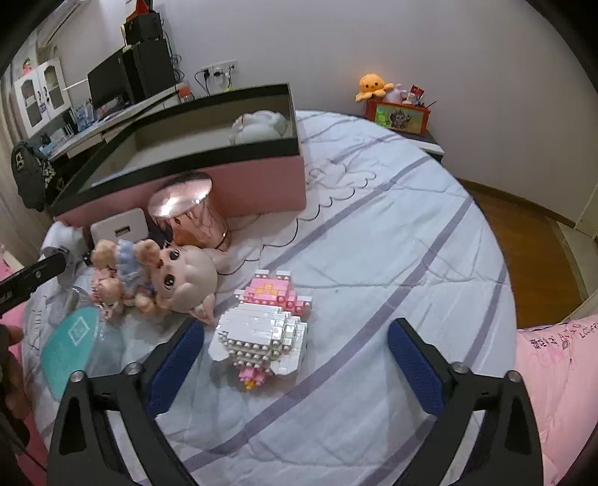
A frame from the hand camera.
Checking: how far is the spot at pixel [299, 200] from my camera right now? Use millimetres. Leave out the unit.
165
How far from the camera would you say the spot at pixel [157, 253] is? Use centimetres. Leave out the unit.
10.1
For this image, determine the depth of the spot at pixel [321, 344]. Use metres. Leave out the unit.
0.107
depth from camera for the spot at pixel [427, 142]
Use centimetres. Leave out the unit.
89.0
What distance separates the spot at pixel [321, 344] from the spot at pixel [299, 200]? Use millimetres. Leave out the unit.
103
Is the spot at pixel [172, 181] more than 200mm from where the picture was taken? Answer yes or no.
No.
